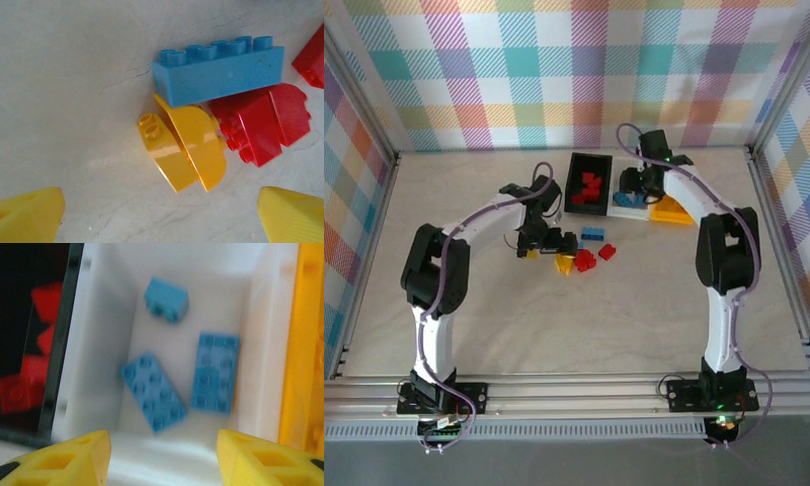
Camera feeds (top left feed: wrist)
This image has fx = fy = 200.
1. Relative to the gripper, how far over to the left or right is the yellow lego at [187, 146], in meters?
right 0.014m
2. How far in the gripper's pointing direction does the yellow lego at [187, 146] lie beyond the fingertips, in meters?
0.022m
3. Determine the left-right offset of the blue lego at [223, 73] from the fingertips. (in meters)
right 0.030m
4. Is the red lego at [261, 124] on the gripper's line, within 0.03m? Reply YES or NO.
NO
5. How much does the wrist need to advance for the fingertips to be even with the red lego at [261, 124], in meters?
0.035m
